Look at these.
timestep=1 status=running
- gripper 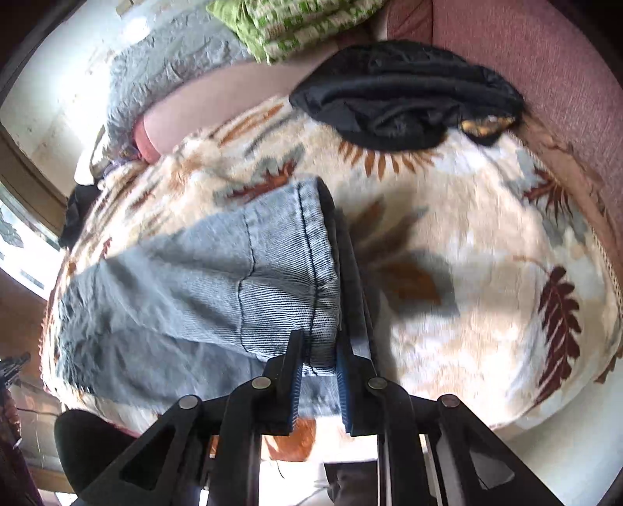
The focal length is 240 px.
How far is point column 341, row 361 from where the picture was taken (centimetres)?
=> Its depth is about 9.4 centimetres.
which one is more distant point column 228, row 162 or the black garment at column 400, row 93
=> Point column 228, row 162.
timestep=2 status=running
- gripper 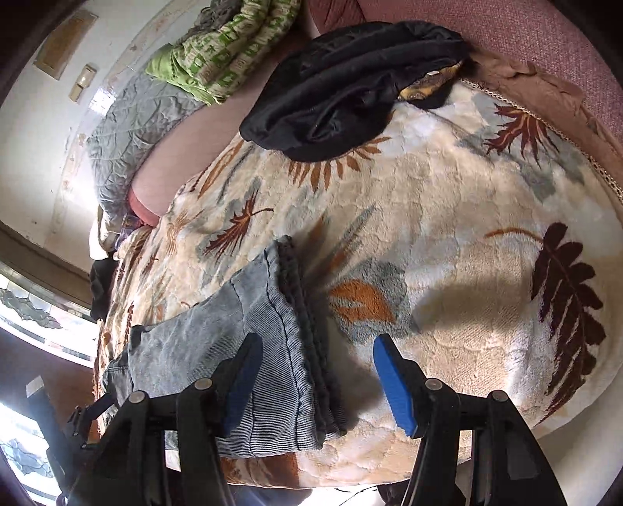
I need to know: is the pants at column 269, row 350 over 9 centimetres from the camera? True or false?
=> True.
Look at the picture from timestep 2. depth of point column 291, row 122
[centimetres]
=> Roughly 29.5 centimetres from the viewpoint.
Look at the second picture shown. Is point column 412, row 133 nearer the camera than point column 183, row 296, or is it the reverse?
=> point column 412, row 133
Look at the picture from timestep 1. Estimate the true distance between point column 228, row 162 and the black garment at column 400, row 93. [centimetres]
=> 30.2 centimetres
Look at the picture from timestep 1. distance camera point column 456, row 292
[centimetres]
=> Maybe 15.8 centimetres.
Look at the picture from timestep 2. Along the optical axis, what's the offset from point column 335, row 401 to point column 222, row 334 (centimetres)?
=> Point column 222, row 334 sits 7.3 centimetres further back.
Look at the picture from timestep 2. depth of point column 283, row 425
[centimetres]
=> It's about 13.4 centimetres away.
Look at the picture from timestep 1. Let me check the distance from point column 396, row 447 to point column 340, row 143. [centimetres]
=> My estimate is 33.4 centimetres.
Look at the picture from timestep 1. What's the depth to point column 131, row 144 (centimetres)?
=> Its depth is about 55.2 centimetres.
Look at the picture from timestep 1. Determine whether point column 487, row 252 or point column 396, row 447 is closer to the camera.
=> Point column 396, row 447 is nearer the lens.
